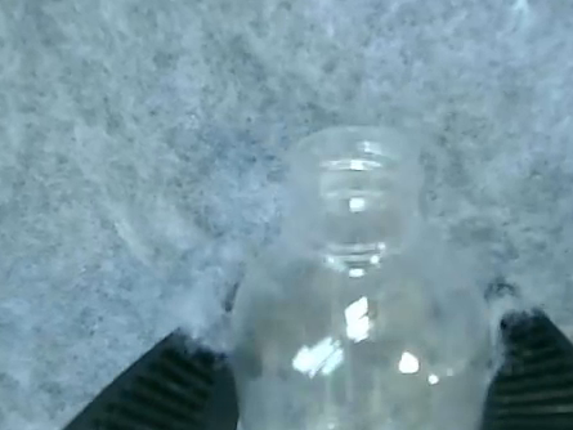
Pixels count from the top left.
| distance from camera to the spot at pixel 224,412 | 105 mm |
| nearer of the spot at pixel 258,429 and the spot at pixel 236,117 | the spot at pixel 236,117 |
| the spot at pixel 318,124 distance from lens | 101 mm |
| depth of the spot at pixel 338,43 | 94 mm |
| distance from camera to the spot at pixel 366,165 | 101 mm |
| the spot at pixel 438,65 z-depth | 96 mm |
